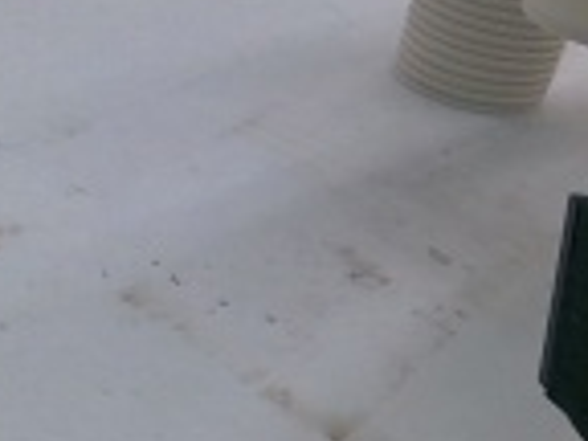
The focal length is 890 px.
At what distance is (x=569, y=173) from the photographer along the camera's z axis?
381 millimetres

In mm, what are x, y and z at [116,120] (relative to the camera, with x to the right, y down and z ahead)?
(-70, -39, 342)

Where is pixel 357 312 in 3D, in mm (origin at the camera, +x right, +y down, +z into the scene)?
(18, 27, 266)

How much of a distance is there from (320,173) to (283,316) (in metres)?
0.093

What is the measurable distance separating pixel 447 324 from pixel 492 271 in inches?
1.53

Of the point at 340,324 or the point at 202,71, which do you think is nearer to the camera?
the point at 340,324

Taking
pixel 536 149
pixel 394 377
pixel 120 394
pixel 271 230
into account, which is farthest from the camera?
pixel 536 149

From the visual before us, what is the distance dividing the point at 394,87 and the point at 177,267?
0.634 feet

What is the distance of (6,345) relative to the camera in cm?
22.1

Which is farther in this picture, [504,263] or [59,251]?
[504,263]

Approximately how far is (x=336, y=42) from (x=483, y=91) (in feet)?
0.287

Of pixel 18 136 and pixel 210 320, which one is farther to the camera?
pixel 18 136

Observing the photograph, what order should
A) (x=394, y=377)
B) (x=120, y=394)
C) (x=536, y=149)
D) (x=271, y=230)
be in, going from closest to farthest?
(x=120, y=394), (x=394, y=377), (x=271, y=230), (x=536, y=149)

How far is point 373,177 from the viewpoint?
1.121 feet

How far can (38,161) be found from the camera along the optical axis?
303 mm

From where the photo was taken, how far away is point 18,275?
246 millimetres

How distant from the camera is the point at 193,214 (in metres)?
0.294

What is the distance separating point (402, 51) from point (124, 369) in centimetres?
26.0

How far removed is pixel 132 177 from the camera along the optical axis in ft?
1.002

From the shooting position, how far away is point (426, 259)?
30.0cm

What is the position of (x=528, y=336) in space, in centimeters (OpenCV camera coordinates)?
(6.8, 3.4, 27.4)

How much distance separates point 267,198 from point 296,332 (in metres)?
0.074

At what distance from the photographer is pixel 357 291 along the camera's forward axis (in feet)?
0.906
